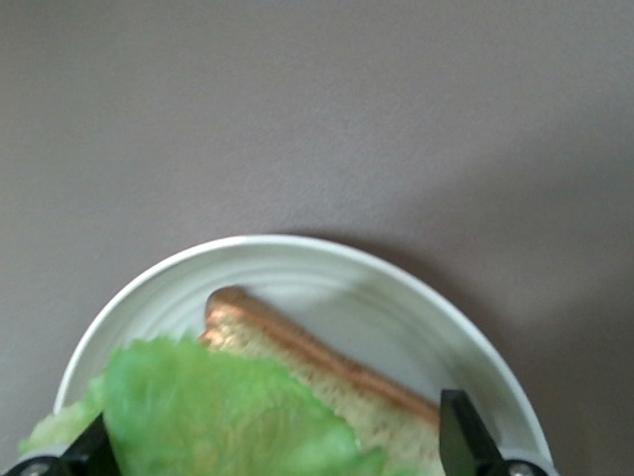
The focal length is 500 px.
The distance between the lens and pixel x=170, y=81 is 21.9 cm.
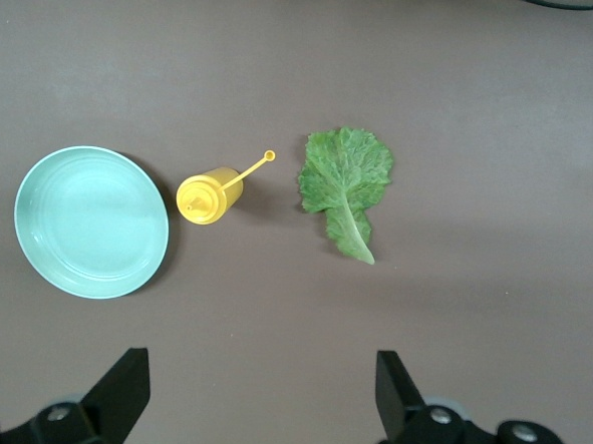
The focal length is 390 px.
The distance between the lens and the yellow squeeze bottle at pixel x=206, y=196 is 35.2 cm.
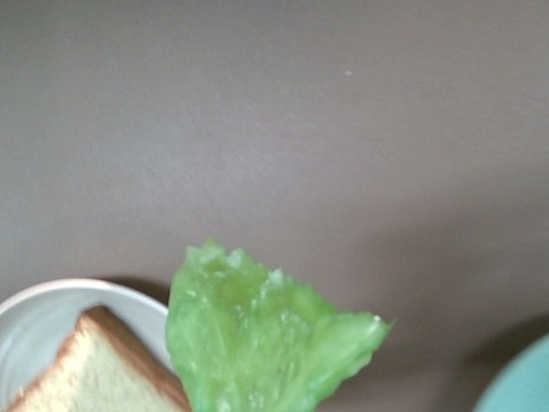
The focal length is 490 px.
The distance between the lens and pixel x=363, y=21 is 26.6 cm.
